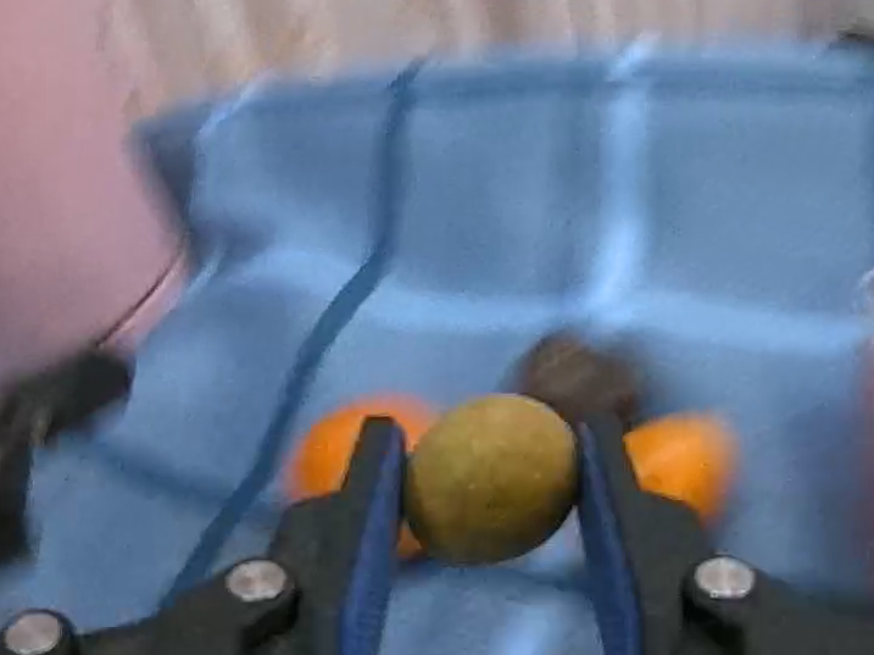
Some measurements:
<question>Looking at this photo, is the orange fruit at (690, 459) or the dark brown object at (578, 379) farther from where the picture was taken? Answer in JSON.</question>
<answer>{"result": "dark brown object"}</answer>
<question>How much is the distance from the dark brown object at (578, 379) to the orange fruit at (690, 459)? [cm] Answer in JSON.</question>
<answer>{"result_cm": 4.9}</answer>
